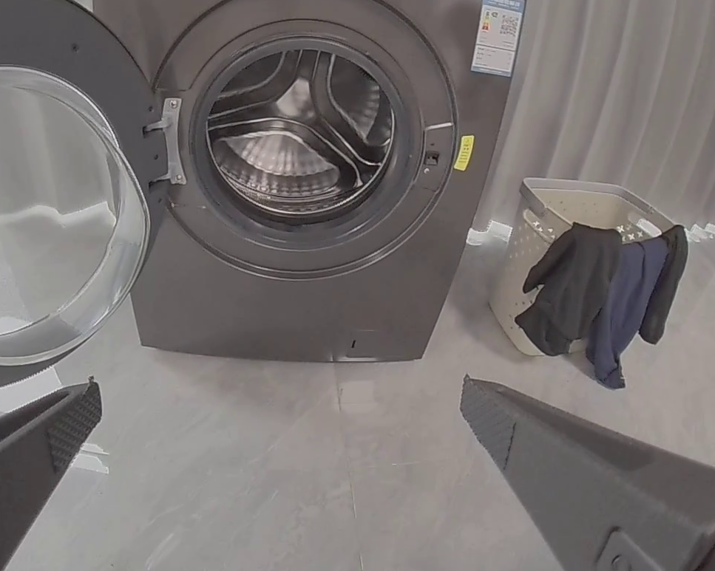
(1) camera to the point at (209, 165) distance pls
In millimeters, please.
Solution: approx. 523 millimeters
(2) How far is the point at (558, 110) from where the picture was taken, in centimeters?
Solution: approx. 111.2 centimeters
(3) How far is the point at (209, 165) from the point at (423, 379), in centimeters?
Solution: approx. 61.3 centimeters
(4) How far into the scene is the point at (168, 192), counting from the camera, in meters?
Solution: approx. 0.526 meters
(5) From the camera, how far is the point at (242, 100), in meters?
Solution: approx. 0.708 meters
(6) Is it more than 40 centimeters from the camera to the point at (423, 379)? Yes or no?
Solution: yes
